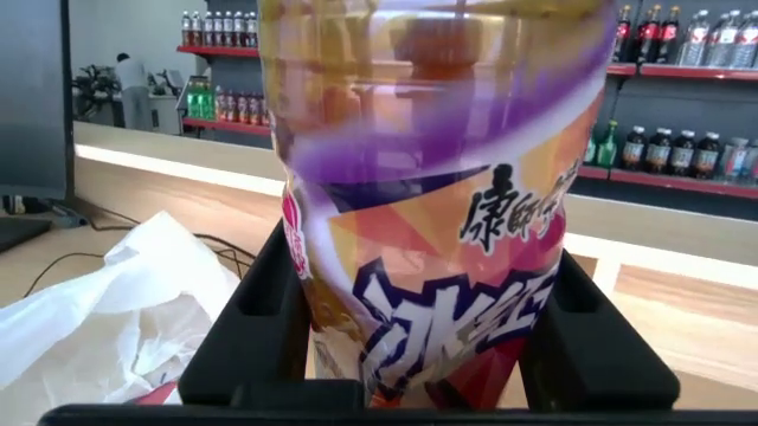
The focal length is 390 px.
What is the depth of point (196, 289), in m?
0.354
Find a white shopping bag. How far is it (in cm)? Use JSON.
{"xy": [101, 336], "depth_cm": 37.4}
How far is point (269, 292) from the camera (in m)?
0.089
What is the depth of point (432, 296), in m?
0.070
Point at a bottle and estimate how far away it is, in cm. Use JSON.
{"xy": [682, 153], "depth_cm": 137.5}
